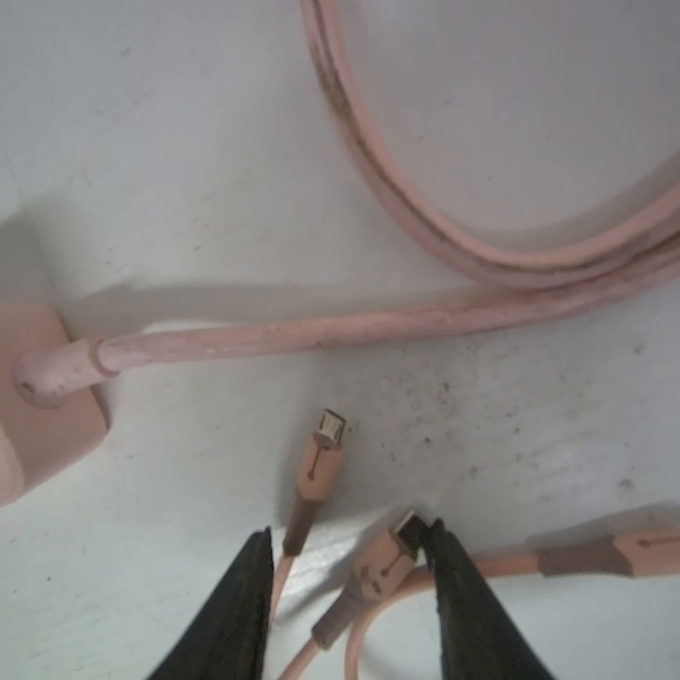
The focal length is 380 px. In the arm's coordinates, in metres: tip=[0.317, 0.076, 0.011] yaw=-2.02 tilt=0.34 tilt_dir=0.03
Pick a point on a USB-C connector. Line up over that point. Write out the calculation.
USB-C connector: pixel (383, 565)
Going straight down, the gripper lands at: (353, 535)
Error right in the picture ~ 0.008 m
Error up in the picture ~ -0.004 m
Picture right, in the arm's axes = (cos(yaw), sin(yaw)) = (cos(-2.02), sin(-2.02)) = (-0.434, -0.901)
Picture up, in the arm's axes = (-sin(yaw), cos(yaw)) = (0.901, -0.434)
Move = error right * picture right + error up * picture up = 0.008 * (-0.434, -0.901) + (-0.004) * (0.901, -0.434) = (-0.007, -0.005) m
New position = tip + move = (0.317, 0.076) + (-0.007, -0.005) = (0.310, 0.071) m
Length of the move = sqrt((-0.007)**2 + (-0.005)**2) = 0.009 m
Lined up before moving (within 0.02 m)? 0.009 < 0.02, so yes
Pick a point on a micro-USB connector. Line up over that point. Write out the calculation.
Micro-USB connector: pixel (319, 460)
Going straight down, the gripper lands at: (353, 535)
Error right in the picture ~ -0.008 m
Error up in the picture ~ 0.021 m
Picture right, in the arm's axes = (cos(yaw), sin(yaw)) = (cos(-2.02), sin(-2.02)) = (-0.434, -0.901)
Picture up, in the arm's axes = (-sin(yaw), cos(yaw)) = (0.901, -0.434)
Move = error right * picture right + error up * picture up = -0.008 * (-0.434, -0.901) + 0.021 * (0.901, -0.434) = (0.022, -0.002) m
New position = tip + move = (0.317, 0.076) + (0.022, -0.002) = (0.339, 0.074) m
Length of the move = sqrt(0.022**2 + (-0.002)**2) = 0.022 m
Lined up before moving (within 0.02 m)? 0.022 >= 0.02, so no
